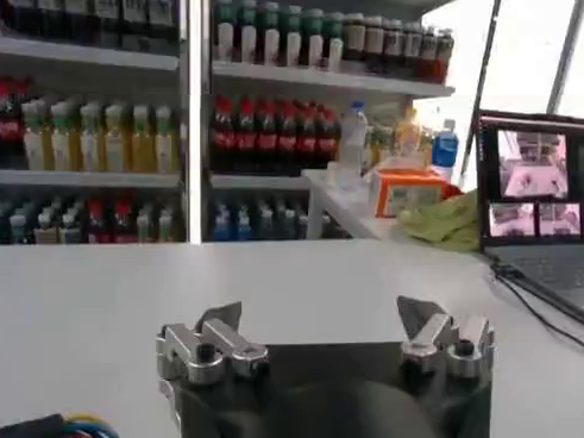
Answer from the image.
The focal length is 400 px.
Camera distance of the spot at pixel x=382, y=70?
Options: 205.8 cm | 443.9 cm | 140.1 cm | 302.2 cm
140.1 cm
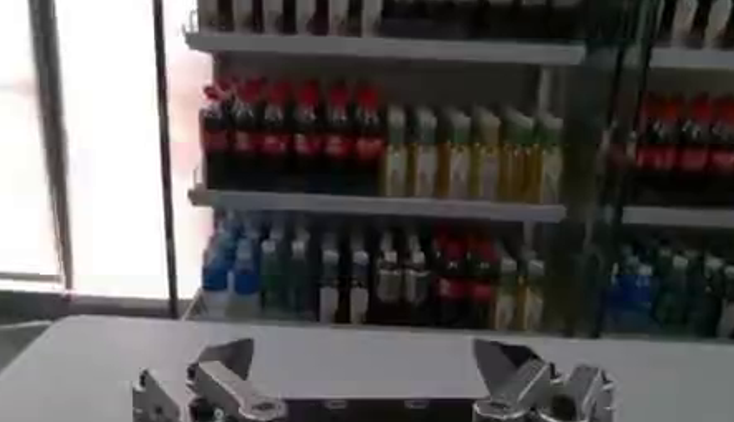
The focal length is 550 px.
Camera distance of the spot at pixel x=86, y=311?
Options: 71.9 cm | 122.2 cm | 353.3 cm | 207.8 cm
207.8 cm
